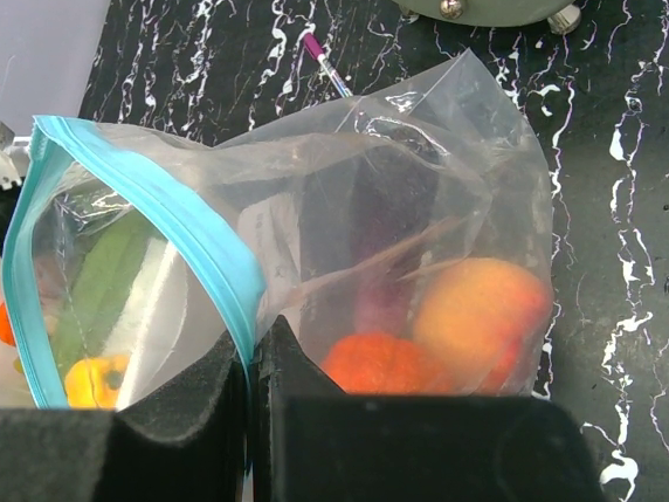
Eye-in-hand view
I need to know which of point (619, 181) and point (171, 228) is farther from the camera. Point (619, 181)
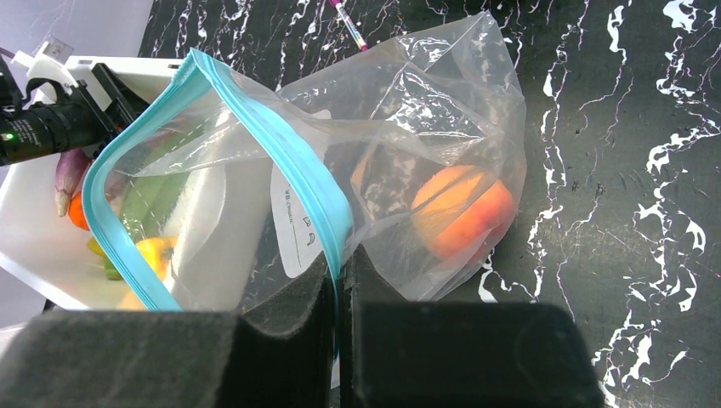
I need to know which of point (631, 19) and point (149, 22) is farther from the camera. Point (149, 22)
